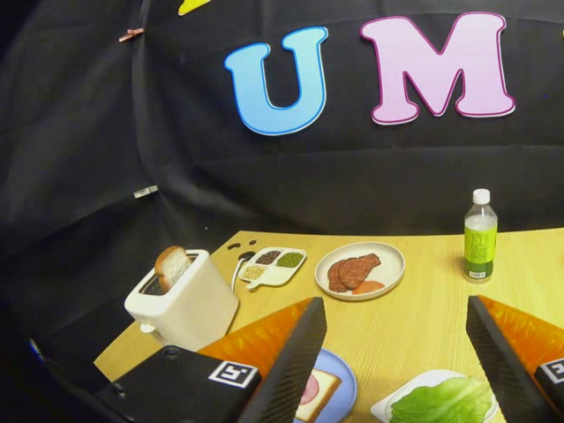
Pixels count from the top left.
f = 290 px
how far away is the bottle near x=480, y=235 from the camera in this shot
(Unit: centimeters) 39.0 cm
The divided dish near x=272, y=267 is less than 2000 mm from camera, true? yes
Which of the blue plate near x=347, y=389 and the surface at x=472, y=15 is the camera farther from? the surface at x=472, y=15
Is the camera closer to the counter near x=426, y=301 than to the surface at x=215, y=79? yes
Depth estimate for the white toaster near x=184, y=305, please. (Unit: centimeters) 45.0 cm
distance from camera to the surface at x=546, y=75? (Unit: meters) 0.382 m
